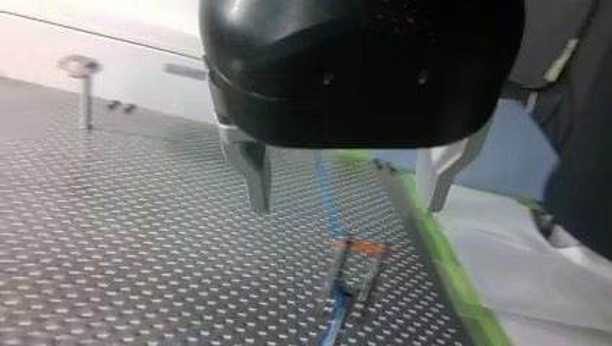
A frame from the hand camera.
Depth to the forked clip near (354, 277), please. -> approximately 52.7 centimeters
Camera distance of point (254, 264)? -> approximately 50.0 centimeters
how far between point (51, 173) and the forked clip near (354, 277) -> approximately 40.5 centimeters
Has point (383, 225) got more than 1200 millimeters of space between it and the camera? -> no
